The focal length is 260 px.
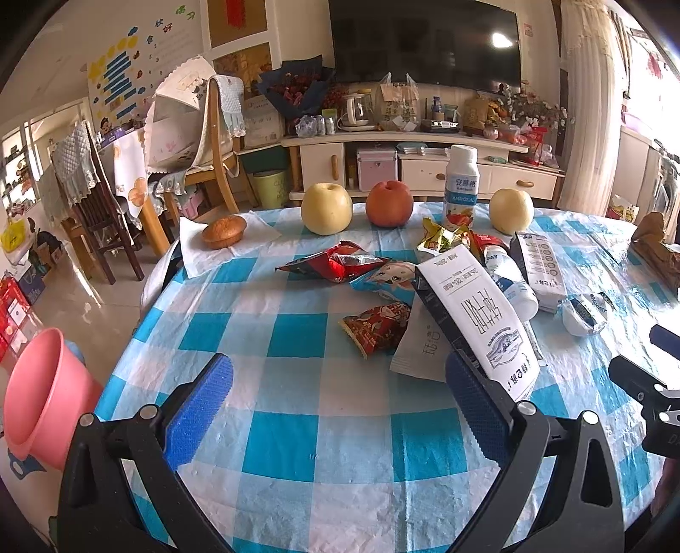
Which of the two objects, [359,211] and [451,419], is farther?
[359,211]

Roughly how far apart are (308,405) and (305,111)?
149.5 centimetres

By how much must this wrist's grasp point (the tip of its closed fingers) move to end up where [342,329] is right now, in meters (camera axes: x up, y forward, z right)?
(-0.013, 0.129, 0.001)

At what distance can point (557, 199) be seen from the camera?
50.70 inches

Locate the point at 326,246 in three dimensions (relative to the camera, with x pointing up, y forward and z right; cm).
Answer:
(5.0, 37.9, -2.2)

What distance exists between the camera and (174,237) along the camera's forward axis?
4.719ft

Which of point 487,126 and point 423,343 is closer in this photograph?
point 423,343

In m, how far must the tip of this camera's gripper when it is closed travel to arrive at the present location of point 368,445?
0.097

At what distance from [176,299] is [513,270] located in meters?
0.418

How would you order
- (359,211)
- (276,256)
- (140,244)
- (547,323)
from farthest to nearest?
1. (140,244)
2. (359,211)
3. (276,256)
4. (547,323)

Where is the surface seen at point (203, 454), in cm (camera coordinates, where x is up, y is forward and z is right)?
(-14.2, 15.7, -11.3)

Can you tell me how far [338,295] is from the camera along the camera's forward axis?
0.978 ft

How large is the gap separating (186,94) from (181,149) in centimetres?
32.9

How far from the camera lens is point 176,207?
1.313 m

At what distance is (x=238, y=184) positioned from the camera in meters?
1.581

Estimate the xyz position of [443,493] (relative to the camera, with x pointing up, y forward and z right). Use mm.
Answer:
(-149, 128, 71)

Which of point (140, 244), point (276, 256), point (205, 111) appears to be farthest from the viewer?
point (140, 244)

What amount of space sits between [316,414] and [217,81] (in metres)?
1.392

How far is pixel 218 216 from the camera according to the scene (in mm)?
1623

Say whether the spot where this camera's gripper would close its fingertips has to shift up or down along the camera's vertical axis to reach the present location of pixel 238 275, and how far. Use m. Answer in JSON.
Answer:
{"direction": "up", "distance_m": 0.042}

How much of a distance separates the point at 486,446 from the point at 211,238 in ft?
1.410

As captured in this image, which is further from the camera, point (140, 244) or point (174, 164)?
point (140, 244)

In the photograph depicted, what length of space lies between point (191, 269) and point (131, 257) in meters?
1.186

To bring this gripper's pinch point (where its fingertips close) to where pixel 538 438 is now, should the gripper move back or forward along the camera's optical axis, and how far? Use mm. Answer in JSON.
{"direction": "back", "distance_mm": 83}

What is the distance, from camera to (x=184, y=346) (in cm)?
24.9

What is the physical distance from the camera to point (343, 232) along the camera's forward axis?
16.05 inches

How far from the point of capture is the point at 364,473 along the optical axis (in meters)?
0.149
